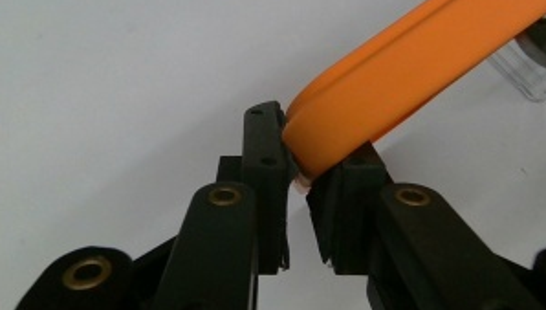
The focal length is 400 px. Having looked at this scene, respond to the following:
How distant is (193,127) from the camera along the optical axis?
25.8 centimetres

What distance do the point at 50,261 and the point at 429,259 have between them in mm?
242

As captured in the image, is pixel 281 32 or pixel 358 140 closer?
pixel 358 140

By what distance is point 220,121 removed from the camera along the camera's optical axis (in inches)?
10.20

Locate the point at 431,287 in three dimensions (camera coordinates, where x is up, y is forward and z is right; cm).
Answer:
(-1.8, 5.6, 2.2)

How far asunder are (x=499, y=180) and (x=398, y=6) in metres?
0.14

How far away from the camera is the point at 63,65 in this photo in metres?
0.27

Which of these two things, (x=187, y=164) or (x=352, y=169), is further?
(x=187, y=164)

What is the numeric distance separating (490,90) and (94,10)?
28.0 centimetres

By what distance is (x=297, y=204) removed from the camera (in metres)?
0.25

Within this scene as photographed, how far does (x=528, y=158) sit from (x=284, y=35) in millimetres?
178

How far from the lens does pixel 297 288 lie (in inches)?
9.27

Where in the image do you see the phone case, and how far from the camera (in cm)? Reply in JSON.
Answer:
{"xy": [449, 35], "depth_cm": 8.8}

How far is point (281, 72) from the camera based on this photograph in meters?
0.27

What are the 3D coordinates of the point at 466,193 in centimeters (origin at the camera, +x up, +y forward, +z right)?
(-2.4, 24.9, 12.0)

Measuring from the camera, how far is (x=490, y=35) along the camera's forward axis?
8.8cm

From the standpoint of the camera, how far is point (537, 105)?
262 millimetres

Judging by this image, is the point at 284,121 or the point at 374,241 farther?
the point at 284,121
